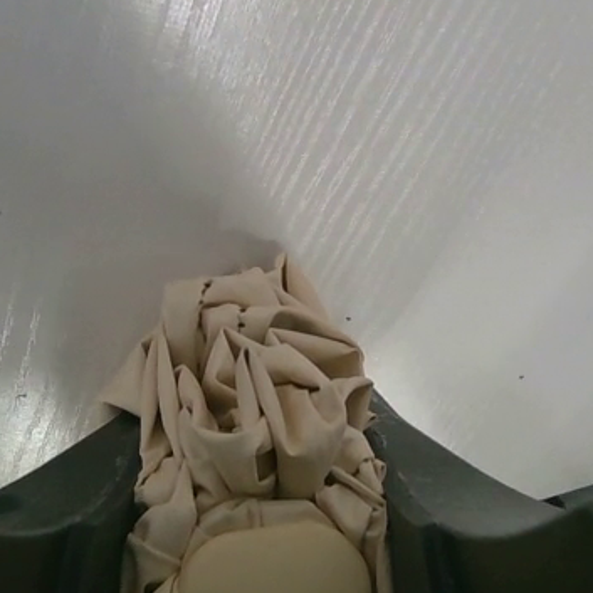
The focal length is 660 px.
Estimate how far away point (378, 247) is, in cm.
15.1
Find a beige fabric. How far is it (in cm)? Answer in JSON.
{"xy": [247, 390], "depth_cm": 10.2}
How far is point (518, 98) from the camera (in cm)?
13.7
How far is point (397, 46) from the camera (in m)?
0.12
